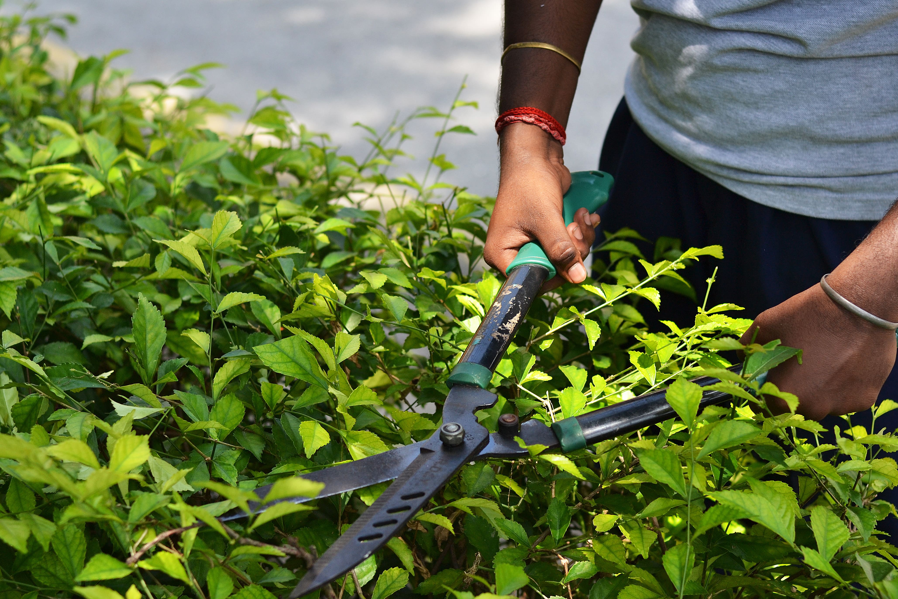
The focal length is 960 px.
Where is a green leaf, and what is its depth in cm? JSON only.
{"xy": [148, 337], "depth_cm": 65.0}
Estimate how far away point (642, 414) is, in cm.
63.2
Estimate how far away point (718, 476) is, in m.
0.625
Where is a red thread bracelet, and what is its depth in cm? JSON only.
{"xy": [532, 119], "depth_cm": 85.4}
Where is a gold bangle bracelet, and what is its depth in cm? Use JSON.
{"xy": [543, 47], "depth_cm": 86.3}
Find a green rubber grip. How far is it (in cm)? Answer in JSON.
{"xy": [573, 202], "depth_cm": 84.3}
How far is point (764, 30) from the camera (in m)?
0.785
